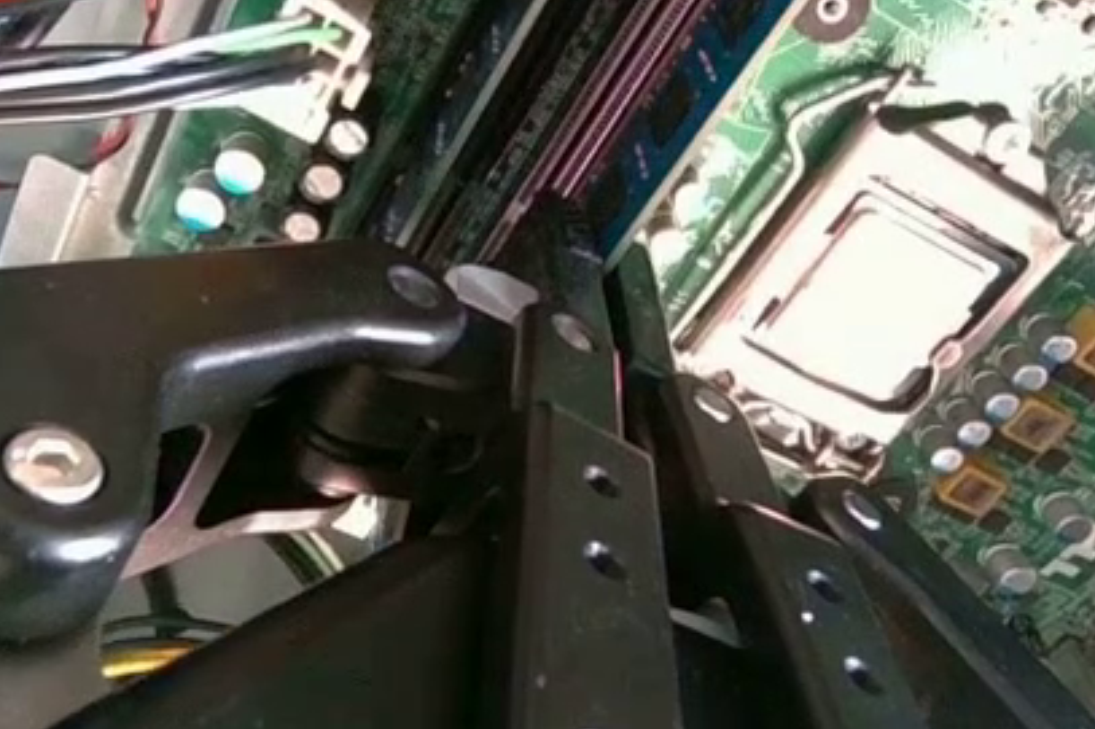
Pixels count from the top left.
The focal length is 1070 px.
Query: How wide is the processor socket from the gripper's point of view?
Result: 5.6 centimeters
